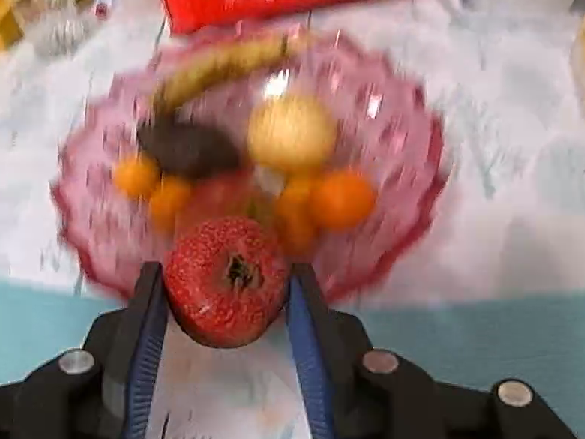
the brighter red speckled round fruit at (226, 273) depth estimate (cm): 10
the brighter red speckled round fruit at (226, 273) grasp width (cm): 3
